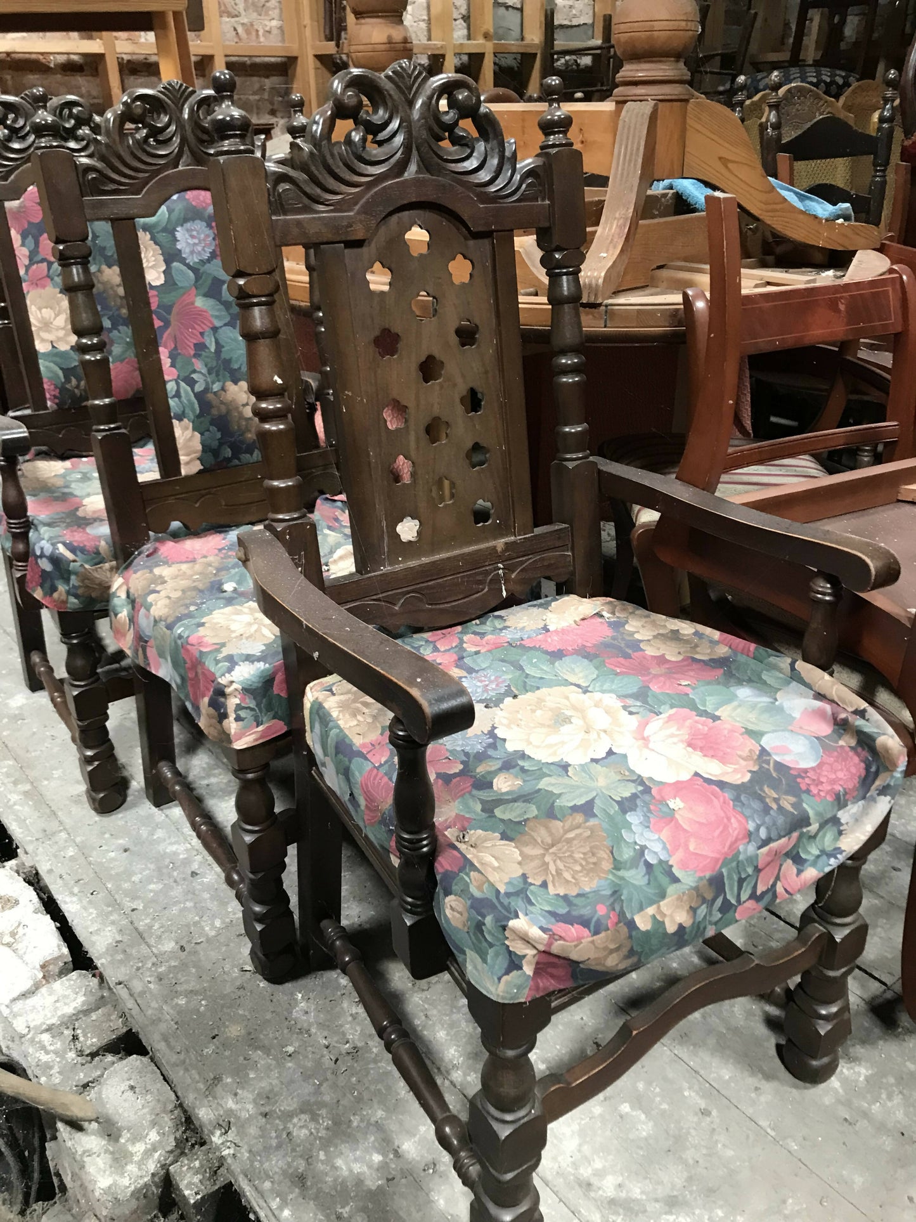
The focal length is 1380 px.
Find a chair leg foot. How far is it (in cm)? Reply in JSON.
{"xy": [828, 976], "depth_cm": 157.8}
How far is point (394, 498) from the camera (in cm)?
162.3
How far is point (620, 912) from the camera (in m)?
1.267
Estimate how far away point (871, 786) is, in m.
1.425
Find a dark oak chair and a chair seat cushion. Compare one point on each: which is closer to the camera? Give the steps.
Dark oak chair: at (494, 680), depth ≈ 154.2 cm
Chair seat cushion: at (613, 787), depth ≈ 135.5 cm
Comparison: 135.5 < 154.2
Closer: chair seat cushion
